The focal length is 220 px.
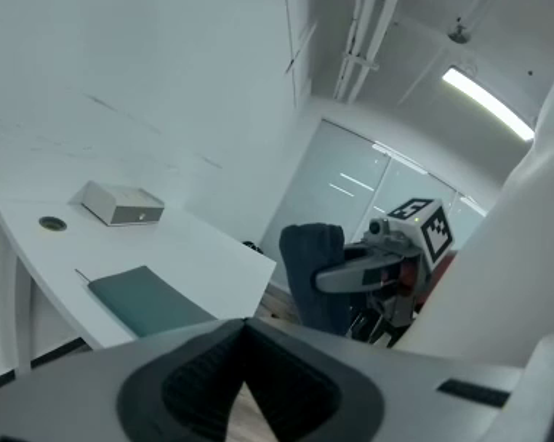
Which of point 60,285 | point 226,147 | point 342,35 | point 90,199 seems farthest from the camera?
point 342,35

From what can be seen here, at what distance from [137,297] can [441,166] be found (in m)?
3.579

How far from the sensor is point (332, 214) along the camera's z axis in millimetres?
2782

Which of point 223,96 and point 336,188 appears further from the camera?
point 336,188

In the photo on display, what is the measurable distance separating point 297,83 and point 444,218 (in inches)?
81.52

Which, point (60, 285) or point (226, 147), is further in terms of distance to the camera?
point (226, 147)

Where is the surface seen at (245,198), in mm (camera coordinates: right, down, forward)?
(-289, -206, 1975)

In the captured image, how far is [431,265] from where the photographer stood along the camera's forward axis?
238 millimetres

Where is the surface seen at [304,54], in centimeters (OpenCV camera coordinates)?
(28.6, -144.9, 165.4)

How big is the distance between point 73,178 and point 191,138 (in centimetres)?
51.7

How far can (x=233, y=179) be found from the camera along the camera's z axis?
1.511 meters

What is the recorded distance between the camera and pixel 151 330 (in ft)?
0.894

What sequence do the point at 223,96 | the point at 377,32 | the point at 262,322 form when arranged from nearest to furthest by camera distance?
the point at 262,322, the point at 223,96, the point at 377,32

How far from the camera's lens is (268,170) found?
227.8cm

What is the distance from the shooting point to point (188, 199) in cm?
106.7

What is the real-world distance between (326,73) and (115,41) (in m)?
2.910

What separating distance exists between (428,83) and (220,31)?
8.539ft

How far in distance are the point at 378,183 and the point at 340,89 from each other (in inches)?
49.36

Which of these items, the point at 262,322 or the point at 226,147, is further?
the point at 226,147

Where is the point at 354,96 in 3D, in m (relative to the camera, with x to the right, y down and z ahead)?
(0.969, -1.486, 2.424)

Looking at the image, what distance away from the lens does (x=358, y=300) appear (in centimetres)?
29.7

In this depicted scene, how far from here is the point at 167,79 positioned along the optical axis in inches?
22.09

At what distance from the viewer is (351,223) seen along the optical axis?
9.148ft
